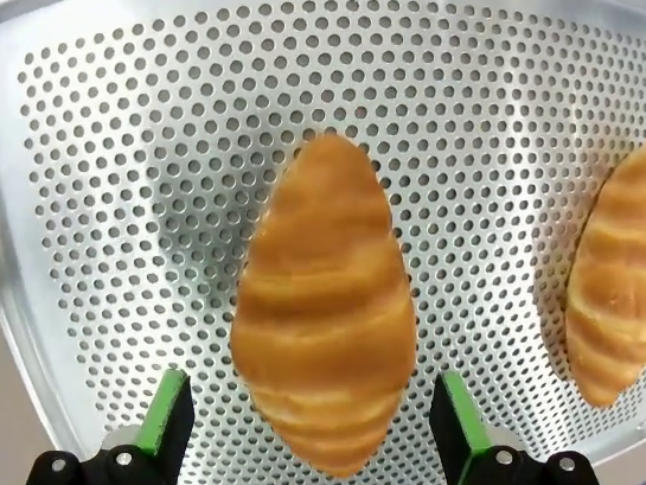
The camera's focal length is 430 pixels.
Q1. Estimate the distance between the camera and the perforated metal tray at <75, 204>. Give it in meters.
A1. Its depth is about 0.154 meters.

Q2. distance camera pixel <547, 63>
Give it in meters.
A2. Depth: 0.162 meters.

Q3. How far does the camera sit from pixel <154, 153> (meters)?
A3. It's roughly 0.152 meters from the lens.

